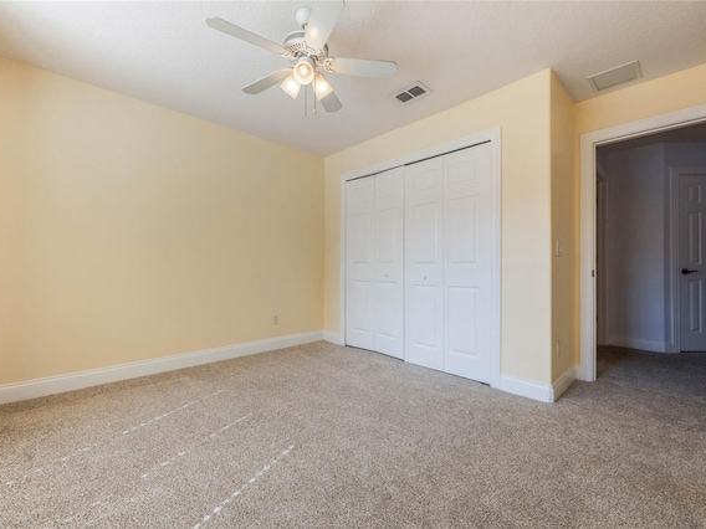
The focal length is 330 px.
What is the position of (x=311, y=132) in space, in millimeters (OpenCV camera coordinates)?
(-462, -1486, 3661)

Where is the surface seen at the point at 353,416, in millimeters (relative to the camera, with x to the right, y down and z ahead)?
(7, 1033, 2208)

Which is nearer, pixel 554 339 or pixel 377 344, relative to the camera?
pixel 554 339

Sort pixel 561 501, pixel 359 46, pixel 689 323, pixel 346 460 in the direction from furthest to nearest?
1. pixel 689 323
2. pixel 359 46
3. pixel 346 460
4. pixel 561 501

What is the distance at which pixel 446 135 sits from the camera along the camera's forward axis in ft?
10.2

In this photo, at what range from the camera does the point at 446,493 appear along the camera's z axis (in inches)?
56.9

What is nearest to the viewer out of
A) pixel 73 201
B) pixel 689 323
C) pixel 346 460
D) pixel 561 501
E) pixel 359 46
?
pixel 561 501

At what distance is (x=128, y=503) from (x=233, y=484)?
16.5 inches

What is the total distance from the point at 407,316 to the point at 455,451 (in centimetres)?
179

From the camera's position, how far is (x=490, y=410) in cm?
227

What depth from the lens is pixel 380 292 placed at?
3811mm

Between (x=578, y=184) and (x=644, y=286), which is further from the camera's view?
(x=644, y=286)

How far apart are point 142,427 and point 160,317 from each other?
132cm

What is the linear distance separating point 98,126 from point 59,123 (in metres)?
0.26

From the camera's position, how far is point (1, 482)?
1.57m

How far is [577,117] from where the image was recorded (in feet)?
9.53

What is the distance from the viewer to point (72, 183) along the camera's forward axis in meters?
2.74

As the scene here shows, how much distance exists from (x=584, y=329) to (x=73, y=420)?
4012mm

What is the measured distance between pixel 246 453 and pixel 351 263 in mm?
2679

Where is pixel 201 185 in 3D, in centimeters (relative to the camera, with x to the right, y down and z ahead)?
(-158, -83, 345)

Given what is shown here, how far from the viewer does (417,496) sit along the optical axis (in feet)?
4.70

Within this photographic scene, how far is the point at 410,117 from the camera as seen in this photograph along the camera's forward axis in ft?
10.7

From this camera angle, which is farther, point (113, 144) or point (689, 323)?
point (689, 323)
